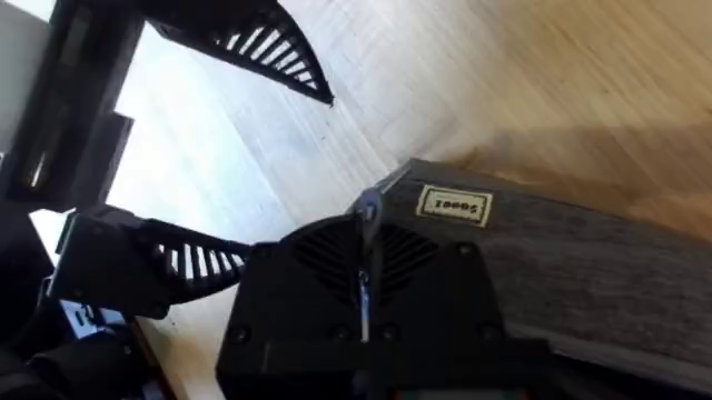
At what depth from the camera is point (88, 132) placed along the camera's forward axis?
175 millimetres

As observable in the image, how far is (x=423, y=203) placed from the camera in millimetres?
222

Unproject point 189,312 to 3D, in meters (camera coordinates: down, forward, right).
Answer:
(0.102, 0.348, -0.146)

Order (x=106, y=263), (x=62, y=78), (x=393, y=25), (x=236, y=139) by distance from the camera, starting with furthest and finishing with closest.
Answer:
(x=236, y=139), (x=393, y=25), (x=106, y=263), (x=62, y=78)

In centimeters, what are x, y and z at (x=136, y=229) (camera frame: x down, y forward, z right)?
(1.7, 20.1, -11.1)

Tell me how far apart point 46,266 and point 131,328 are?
0.480ft

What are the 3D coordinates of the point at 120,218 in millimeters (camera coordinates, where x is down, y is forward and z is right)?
(12, 204, -120)

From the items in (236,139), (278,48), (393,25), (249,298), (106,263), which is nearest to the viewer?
(249,298)

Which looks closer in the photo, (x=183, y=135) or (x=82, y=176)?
(x=82, y=176)

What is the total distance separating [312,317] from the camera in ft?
0.383

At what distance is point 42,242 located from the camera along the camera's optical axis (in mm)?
428

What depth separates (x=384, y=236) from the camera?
16.2 cm

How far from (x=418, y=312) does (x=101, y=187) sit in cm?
17.4

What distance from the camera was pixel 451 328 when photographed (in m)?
0.112

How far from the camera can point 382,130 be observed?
0.892ft

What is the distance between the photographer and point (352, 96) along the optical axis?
0.279m

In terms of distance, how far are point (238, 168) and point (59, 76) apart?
16.0cm

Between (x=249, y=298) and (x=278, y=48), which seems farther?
(x=278, y=48)

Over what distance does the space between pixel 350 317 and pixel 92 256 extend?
14.6cm

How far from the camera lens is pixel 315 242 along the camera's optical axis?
157mm

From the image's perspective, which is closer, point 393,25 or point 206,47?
point 206,47

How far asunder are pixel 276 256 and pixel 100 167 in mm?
117

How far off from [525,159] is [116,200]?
1.157 feet
